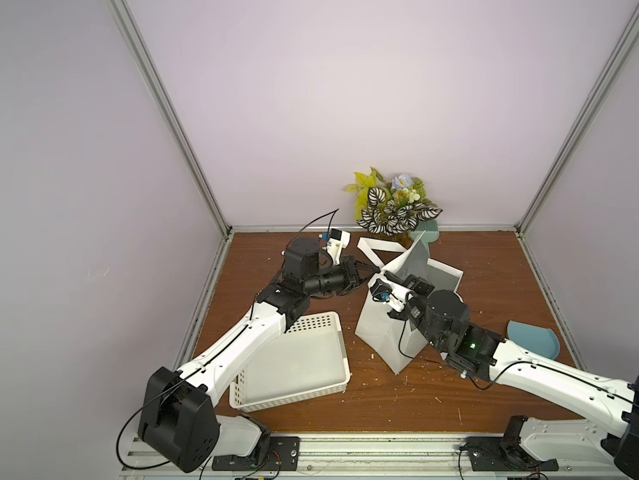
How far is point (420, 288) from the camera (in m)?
0.63
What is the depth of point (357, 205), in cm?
104.8
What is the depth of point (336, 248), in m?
0.71
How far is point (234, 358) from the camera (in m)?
0.47
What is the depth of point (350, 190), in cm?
106.8
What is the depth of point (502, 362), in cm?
51.1
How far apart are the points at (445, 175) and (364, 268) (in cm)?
56.2
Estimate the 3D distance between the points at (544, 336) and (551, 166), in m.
0.56
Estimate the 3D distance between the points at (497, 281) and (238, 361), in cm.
90.3
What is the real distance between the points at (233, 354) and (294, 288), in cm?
17.7
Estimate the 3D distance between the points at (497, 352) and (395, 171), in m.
0.72
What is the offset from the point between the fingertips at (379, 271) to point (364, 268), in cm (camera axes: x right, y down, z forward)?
-3.4, -0.7, -1.4
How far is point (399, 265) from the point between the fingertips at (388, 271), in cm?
6.2
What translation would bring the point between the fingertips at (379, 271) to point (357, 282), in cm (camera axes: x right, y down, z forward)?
-5.0, 2.3, -5.5
